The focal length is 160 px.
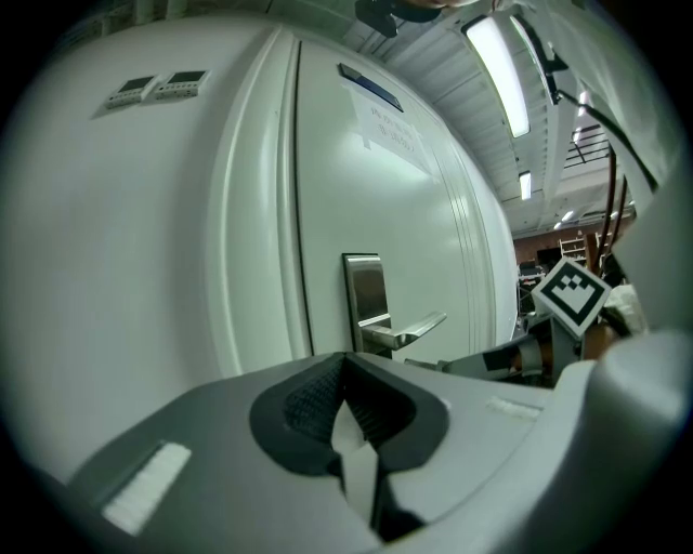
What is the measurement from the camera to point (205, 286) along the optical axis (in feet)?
0.404

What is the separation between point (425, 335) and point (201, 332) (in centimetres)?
37.5

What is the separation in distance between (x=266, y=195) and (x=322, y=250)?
0.098 meters

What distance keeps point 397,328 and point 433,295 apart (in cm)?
14.8

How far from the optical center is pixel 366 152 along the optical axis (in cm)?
28.4

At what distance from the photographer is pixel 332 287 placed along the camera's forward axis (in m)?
0.216

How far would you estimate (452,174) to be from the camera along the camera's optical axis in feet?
1.886

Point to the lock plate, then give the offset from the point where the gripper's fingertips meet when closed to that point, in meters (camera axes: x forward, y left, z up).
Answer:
[366,294], offset (0.123, -0.022, 0.028)

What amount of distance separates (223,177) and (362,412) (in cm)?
24.0

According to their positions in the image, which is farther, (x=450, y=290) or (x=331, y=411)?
(x=450, y=290)

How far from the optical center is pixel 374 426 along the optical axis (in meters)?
0.074

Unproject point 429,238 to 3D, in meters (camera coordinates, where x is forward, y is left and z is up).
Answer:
(0.370, -0.205, 0.096)

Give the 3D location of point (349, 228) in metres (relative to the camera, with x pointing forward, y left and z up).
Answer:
(0.241, -0.005, 0.074)

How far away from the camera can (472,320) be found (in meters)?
0.510

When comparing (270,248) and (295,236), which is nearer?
(270,248)

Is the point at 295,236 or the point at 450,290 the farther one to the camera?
the point at 450,290

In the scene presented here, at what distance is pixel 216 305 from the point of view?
12.5 cm

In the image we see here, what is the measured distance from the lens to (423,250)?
35.0 cm
